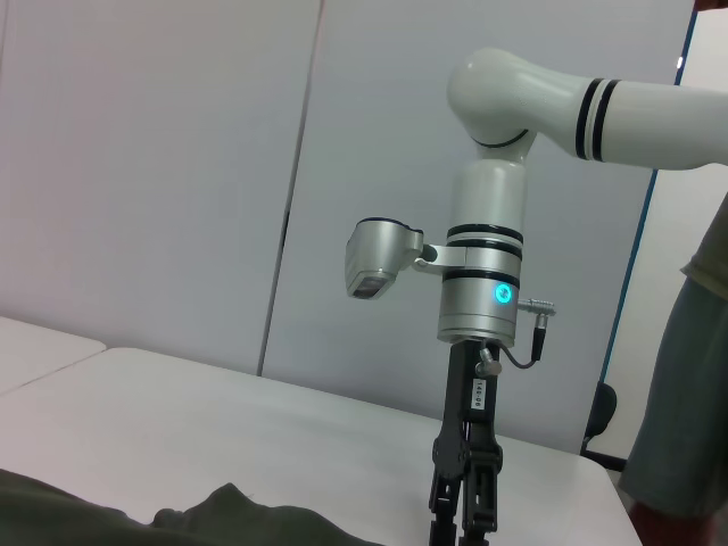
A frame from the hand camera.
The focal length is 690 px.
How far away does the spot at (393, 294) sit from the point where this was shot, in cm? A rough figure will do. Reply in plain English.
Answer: The depth of the spot at (393, 294) is 82 centimetres.
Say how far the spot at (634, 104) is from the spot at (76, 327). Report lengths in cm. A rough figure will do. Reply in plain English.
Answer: The real-world distance between the spot at (634, 104) and the spot at (76, 327) is approximately 71 centimetres.
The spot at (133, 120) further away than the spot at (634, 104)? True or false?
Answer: True
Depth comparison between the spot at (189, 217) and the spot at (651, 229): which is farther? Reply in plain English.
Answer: When the spot at (189, 217) and the spot at (651, 229) are compared by camera distance, the farther is the spot at (651, 229).
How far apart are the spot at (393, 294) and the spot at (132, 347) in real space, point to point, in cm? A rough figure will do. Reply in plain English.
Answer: The straight-line distance between the spot at (393, 294) and the spot at (132, 347) is 34 centimetres.
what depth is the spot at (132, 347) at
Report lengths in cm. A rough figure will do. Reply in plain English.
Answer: From the lens, the spot at (132, 347) is about 88 centimetres away.
